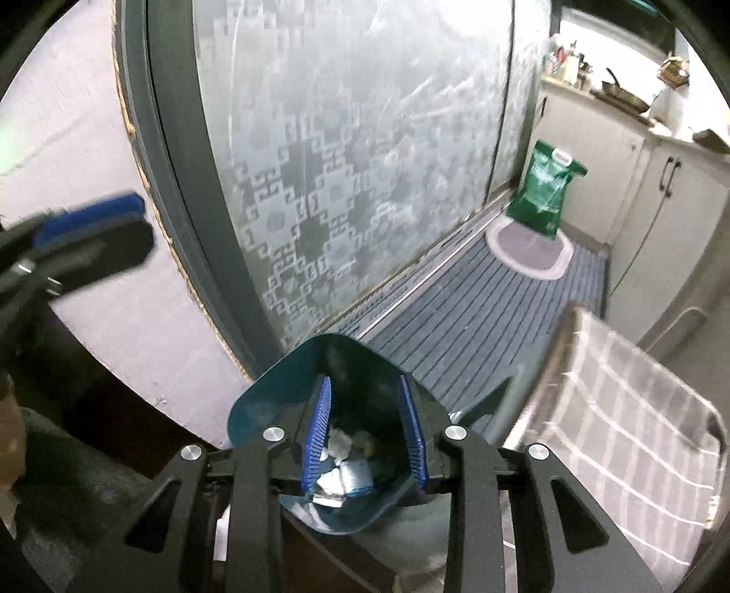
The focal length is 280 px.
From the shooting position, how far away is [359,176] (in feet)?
1.38

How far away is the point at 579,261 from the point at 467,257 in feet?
1.99

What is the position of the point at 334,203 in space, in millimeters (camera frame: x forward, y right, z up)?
(417, -46, 163)

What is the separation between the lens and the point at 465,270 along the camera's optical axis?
3.017ft

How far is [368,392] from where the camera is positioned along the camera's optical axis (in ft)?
1.47

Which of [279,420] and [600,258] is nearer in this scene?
[279,420]

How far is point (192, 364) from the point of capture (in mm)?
308

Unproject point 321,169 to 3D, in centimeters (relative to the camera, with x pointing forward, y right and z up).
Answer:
(35.8, -6.0, 19.5)

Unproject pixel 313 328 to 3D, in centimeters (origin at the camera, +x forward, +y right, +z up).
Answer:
(55.9, -10.2, -4.2)

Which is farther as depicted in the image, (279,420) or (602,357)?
(602,357)

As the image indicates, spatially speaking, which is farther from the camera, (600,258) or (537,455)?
(600,258)

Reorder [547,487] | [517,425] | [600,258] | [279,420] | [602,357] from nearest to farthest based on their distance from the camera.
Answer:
[547,487]
[279,420]
[517,425]
[602,357]
[600,258]

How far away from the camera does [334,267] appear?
505 millimetres

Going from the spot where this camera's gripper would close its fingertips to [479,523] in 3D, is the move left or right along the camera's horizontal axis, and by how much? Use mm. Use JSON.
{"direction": "right", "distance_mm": 24}

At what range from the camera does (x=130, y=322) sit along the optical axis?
0.696 feet

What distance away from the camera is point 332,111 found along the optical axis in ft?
1.01

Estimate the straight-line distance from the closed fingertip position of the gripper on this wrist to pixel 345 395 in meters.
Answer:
0.39

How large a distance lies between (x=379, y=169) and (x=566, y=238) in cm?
119.4

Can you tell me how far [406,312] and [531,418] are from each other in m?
0.66

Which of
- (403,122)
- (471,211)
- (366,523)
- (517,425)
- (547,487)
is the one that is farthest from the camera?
(471,211)

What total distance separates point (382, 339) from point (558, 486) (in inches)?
27.16

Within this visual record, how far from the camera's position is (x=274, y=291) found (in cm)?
42.2

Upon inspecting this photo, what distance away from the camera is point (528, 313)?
2.600 feet

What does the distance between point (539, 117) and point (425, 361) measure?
1215 millimetres

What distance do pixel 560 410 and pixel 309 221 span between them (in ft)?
1.26

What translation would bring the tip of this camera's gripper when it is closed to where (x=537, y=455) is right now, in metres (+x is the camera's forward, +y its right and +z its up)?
(-0.069, 0.048, -0.006)

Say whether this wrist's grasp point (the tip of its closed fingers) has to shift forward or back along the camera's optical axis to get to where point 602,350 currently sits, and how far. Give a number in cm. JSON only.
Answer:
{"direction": "forward", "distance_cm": 4.0}
